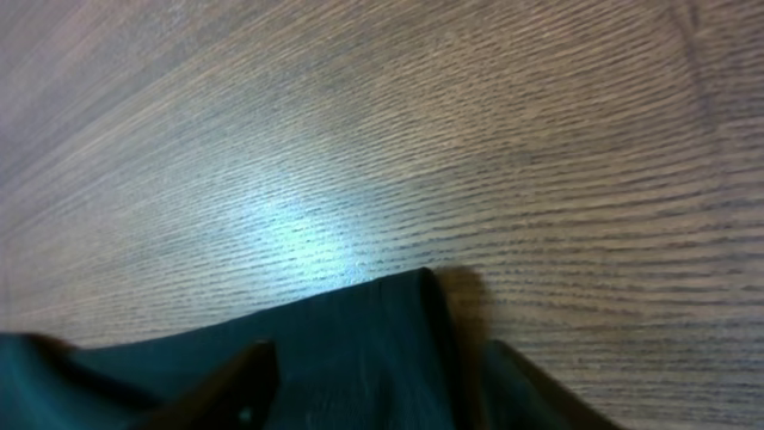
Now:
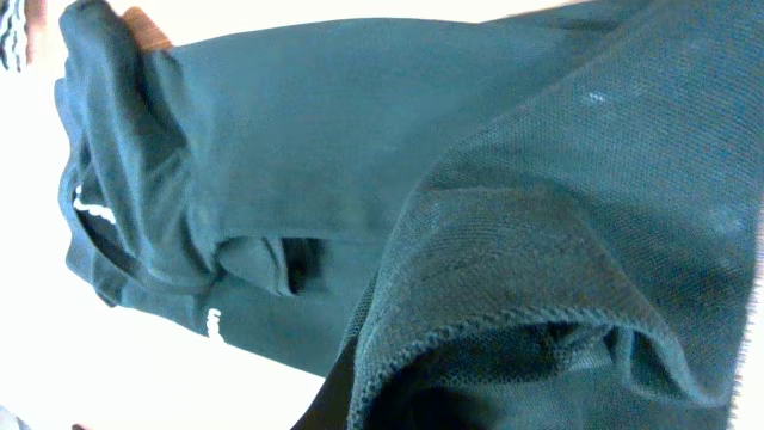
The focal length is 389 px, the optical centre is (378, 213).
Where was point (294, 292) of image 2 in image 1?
out of view
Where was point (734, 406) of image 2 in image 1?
out of view
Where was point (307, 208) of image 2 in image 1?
out of view
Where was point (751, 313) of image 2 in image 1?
out of view
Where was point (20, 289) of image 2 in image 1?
out of view
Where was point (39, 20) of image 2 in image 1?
out of view
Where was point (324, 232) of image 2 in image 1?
out of view
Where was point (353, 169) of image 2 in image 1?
out of view
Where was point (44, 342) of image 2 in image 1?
out of view
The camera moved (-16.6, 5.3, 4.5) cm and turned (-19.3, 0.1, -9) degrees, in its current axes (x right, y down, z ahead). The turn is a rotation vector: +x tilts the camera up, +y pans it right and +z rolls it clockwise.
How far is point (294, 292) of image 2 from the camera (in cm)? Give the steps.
Match in image 1: out of view, so can't triangulate
Depth by eye ≈ 21.9 cm
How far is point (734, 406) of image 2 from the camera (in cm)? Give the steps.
Match in image 1: out of view, so can't triangulate
Depth by eye ≈ 13.9 cm
